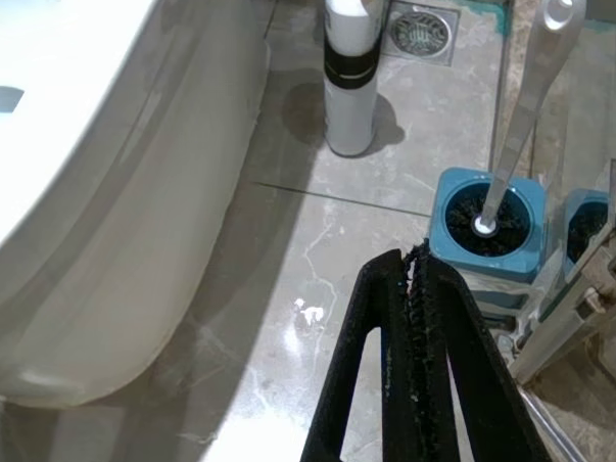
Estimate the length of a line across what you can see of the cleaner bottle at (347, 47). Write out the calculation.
Actual span ≈ 5.6 cm
Opposite edges: (325, 46), (379, 50)
Span in pixels = √((379 − 325)² + (50 − 46)²) = 54 px
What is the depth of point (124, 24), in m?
0.392
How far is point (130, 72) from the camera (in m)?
0.396
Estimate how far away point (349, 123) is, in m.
0.758
